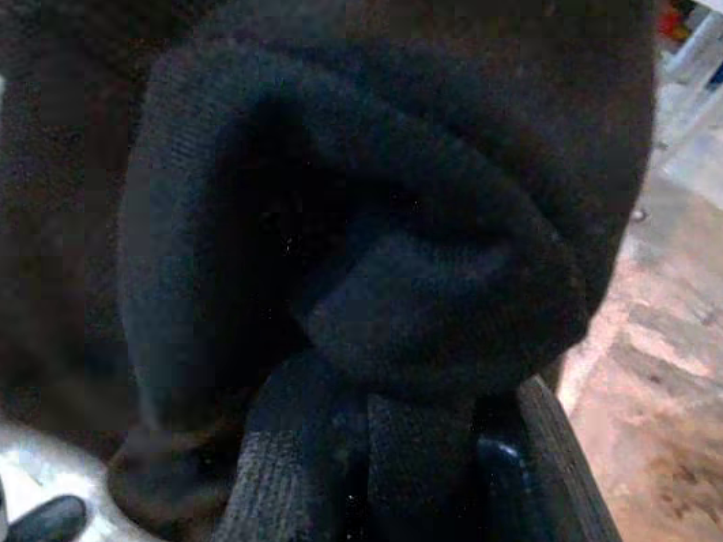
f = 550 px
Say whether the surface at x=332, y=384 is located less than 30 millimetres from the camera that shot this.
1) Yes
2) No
2
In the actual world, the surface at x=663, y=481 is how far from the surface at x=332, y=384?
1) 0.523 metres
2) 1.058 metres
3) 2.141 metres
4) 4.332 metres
2
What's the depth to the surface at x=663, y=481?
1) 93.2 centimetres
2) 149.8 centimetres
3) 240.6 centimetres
1
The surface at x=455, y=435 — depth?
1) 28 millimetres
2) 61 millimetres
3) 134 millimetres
2
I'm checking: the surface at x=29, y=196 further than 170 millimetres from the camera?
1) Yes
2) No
2
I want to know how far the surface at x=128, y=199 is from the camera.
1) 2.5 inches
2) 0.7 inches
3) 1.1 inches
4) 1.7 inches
1
